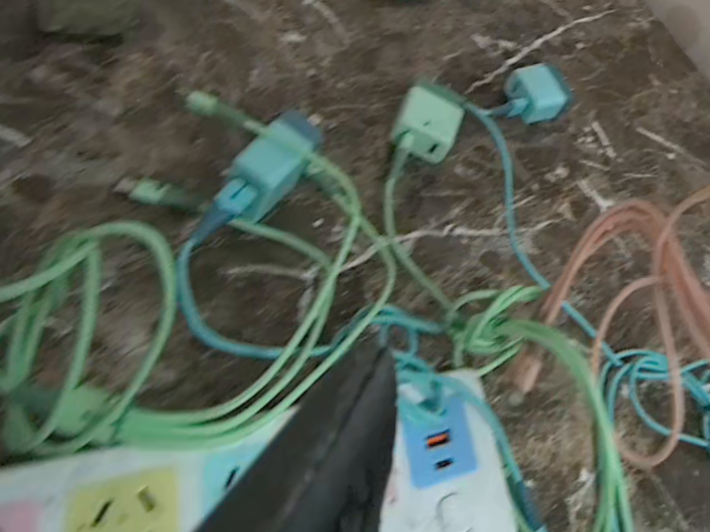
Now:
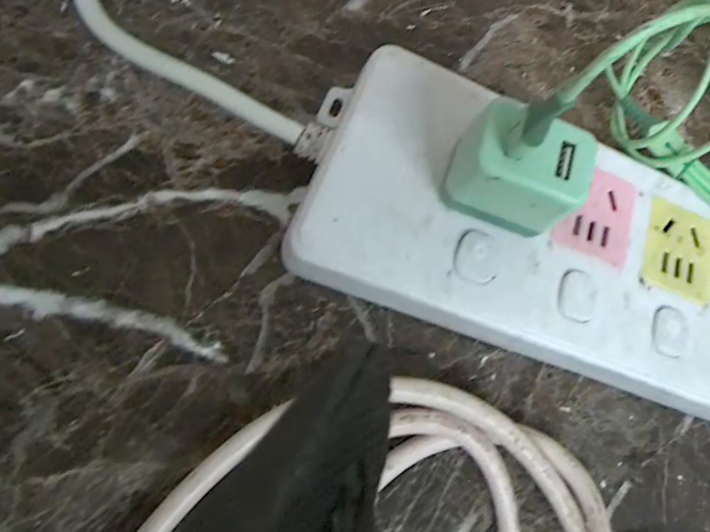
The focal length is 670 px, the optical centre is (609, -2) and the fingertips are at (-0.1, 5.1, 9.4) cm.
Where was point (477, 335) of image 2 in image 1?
out of view
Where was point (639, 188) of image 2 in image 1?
[45, 496]
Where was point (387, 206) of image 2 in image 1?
out of view
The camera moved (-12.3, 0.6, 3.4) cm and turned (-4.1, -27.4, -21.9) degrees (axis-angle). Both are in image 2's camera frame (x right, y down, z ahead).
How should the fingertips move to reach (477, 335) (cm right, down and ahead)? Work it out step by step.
Match in image 1: out of view, so can't triangulate
Depth by eye ≈ 24.1 cm
Right of the camera ≈ -4.7 cm
Down from the camera ≈ 11.3 cm
Offset = (right, down, depth) − fingertips = (-4.7, 11.3, 24.1) − (-0.1, 5.1, 9.4) = (-4.6, 6.2, 14.7) cm
Would closing now pinch that exact spot? no
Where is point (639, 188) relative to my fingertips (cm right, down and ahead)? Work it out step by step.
Match in image 1: (45, 496)
Lens distortion: small
Corrected for the turn = (45, 496) rotated by (4.1, 27.4, 21.9) degrees = (373, 191)
Disparity in x = 373 − 639 = -266 px
Pixels from centre = 373 − 609 = -236 px
Depth = (focal length × move right − pixels from centre × move ahead) ÷ disparity = (670 × (-12.3) − (-236) × 3.4) ÷ (-266) = (-8241 − (-802.4)) ÷ (-266) = -7438.6 ÷ (-266) = 28.0 cm
Right of the camera ≈ 1.3 cm
Down from the camera ≈ 7.4 cm
Offset = (right, down, depth) − fingertips = (1.3, 7.4, 28.0) − (-0.1, 5.1, 9.4) = (1.4, 2.3, 18.6) cm
Would closing now pinch that exact spot? no
